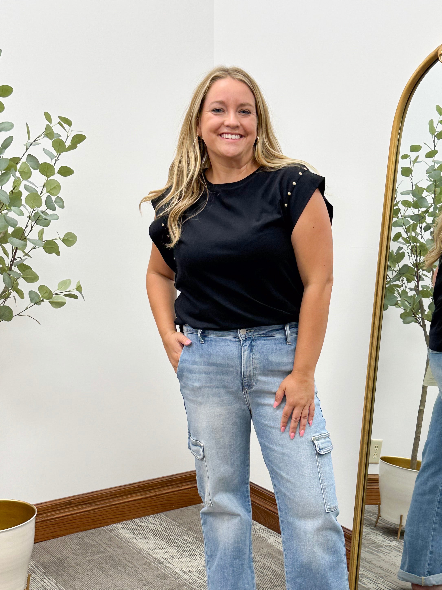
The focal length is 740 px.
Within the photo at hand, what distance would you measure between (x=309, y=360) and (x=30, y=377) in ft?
3.85

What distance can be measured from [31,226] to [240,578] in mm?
1162

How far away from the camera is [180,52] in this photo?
276 centimetres

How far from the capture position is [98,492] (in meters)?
2.66

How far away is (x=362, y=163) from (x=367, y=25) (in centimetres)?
39

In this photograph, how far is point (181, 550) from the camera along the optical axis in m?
2.45

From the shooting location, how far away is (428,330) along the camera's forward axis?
183cm

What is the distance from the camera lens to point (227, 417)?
5.78 feet

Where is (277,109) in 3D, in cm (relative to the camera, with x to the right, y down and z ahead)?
(19, -62, 253)

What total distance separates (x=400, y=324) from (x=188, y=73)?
1375 mm

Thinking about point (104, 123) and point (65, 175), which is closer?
point (65, 175)

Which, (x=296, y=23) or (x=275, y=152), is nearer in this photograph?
(x=275, y=152)

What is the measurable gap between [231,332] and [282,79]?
1.13 metres

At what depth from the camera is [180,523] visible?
2.69 m

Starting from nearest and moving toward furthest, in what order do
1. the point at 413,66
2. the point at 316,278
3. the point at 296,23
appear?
the point at 316,278 → the point at 413,66 → the point at 296,23

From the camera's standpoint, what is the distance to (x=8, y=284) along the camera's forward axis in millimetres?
2051

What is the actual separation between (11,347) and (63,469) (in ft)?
1.61

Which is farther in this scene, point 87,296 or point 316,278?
point 87,296

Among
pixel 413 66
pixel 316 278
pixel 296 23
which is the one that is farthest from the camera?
pixel 296 23

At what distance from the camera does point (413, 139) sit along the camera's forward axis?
191 centimetres

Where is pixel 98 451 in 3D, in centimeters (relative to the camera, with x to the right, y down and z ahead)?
(-45, 57, 268)

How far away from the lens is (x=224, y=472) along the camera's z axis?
1.79 m

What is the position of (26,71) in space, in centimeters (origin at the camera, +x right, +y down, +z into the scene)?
(-62, -71, 241)
